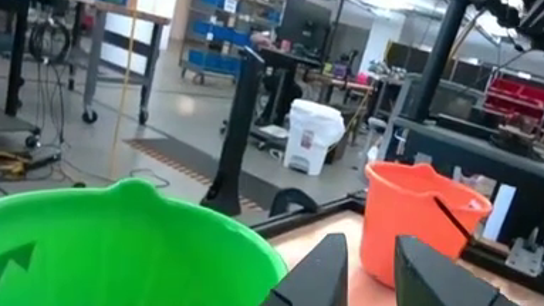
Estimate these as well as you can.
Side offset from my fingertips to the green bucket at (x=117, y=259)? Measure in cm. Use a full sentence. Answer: The side offset from the fingertips to the green bucket at (x=117, y=259) works out to 14.4 cm left.
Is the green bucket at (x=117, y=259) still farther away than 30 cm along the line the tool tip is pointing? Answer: No
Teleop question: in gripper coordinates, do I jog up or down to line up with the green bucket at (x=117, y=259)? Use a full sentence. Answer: In the gripper frame, pointing straight at the green bucket at (x=117, y=259) requires the gripper to move down.
